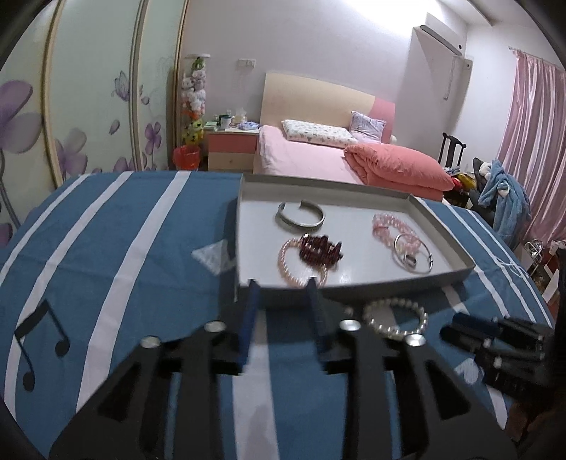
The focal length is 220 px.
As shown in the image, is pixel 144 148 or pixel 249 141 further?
pixel 249 141

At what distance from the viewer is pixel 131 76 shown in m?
0.850

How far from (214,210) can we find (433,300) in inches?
12.20

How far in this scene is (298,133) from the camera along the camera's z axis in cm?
166.7

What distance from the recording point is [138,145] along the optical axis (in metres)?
1.172

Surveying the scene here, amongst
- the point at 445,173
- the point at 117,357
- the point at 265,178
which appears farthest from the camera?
the point at 445,173

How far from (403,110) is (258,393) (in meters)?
2.868

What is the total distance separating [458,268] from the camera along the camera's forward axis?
0.825 ft

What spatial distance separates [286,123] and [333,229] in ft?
5.976

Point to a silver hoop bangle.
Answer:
(419, 271)

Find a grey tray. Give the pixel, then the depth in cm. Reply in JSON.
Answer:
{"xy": [354, 287], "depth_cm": 17.4}

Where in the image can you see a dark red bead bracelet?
(320, 249)

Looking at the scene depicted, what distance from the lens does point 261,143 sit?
1640mm

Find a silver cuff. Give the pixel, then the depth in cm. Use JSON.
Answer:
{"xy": [301, 217], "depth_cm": 30.3}

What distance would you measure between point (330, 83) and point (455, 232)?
6.799 feet

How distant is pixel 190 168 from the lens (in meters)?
1.747

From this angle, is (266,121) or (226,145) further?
(266,121)

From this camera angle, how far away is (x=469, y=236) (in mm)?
361

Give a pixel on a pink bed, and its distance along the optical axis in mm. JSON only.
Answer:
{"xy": [318, 156], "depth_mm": 1506}

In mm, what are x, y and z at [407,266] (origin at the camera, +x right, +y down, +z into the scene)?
(163, 48, 249)

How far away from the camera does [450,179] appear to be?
1146 mm

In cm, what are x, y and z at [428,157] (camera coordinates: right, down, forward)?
(104.4, -51.6, 124.7)

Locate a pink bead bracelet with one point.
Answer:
(391,225)
